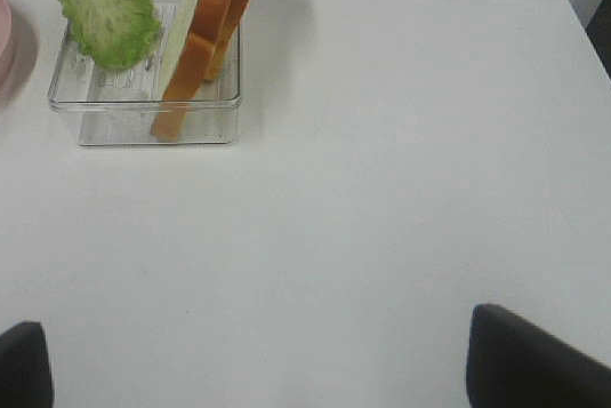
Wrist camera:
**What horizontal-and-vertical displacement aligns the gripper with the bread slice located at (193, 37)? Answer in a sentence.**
Depth aside, aligning with the bread slice located at (193, 37) needs a move of 2.9 cm to the left and 4.4 cm up.

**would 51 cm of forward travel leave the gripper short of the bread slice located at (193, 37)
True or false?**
false

